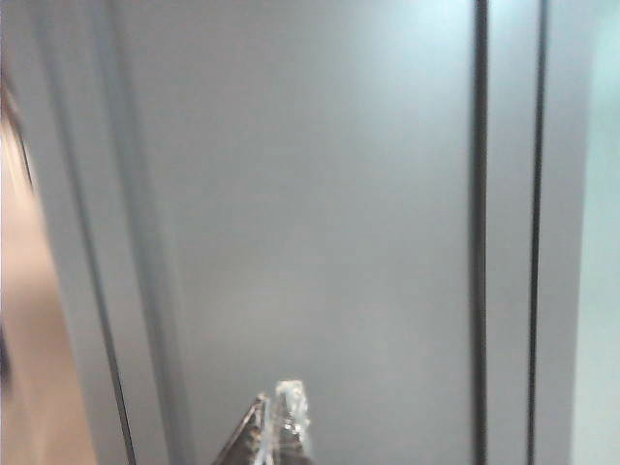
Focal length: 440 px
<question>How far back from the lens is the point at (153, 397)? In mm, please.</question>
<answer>295 mm</answer>
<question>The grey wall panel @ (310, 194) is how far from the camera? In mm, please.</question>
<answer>274 mm</answer>
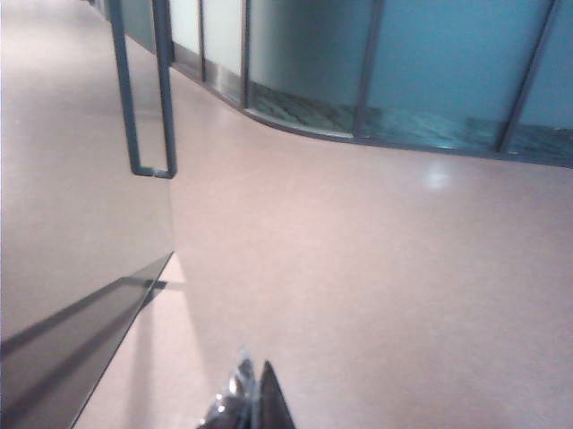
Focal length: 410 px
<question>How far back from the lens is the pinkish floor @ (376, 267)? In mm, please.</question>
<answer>1547 mm</answer>
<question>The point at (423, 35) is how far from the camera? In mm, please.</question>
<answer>2366 mm</answer>
